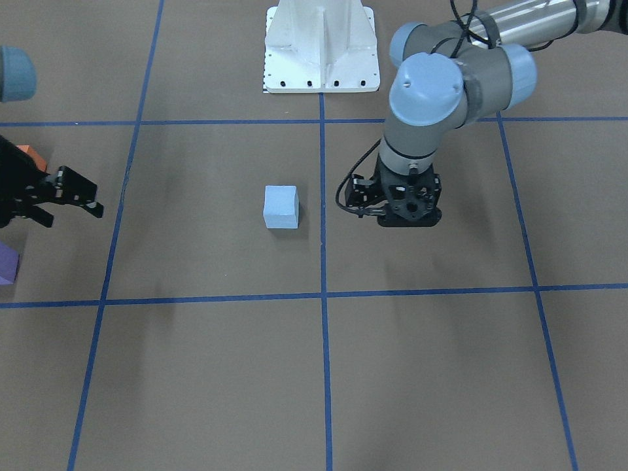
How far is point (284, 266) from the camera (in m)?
0.851
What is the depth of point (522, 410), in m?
0.762
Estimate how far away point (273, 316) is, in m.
0.814
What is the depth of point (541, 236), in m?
0.910
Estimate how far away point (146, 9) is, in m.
1.113
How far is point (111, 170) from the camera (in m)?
0.919
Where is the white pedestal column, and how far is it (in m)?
(311, 46), 0.998 m
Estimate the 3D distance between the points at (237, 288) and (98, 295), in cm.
24.6
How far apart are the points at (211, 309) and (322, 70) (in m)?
0.564
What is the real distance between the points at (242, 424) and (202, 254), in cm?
31.5
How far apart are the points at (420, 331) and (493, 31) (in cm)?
49.8
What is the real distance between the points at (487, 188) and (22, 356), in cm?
91.8
